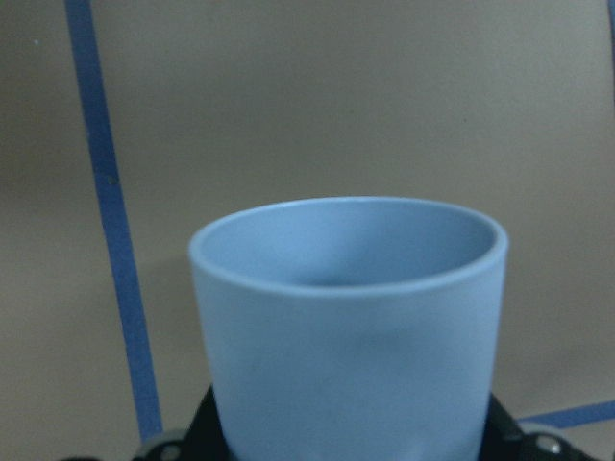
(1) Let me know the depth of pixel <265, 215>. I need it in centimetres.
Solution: 18.4
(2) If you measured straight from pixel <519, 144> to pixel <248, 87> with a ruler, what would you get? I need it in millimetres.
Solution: 126
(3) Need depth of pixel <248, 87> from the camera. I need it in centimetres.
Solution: 19.1
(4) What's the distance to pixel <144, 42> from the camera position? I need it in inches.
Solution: 7.3
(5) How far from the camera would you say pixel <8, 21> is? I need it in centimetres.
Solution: 17.9
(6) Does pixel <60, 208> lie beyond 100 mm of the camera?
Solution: Yes.
